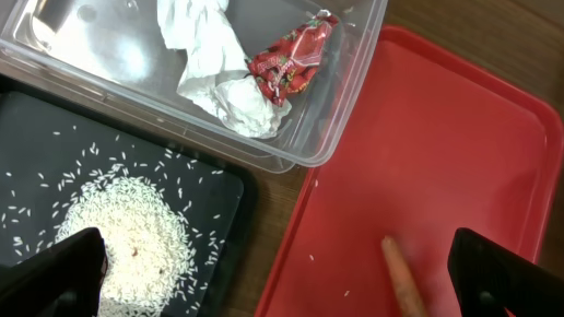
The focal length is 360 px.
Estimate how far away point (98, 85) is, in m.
0.30
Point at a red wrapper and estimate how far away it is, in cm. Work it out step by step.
Pixel: (283, 69)
Edges: (285, 35), (313, 75)
Size in the image = sqrt((313 - 285)**2 + (75 - 35)**2) = 49 px
Physical size ~ 5.1 cm
Depth = focal length * physical size / size in the image = 360 * 5.1 / 49 = 37.5 cm
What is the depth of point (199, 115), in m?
0.35
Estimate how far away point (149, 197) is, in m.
0.34
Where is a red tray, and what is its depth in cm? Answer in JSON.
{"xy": [444, 164], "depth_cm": 41.5}
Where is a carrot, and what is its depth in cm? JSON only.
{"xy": [409, 301], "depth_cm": 36.5}
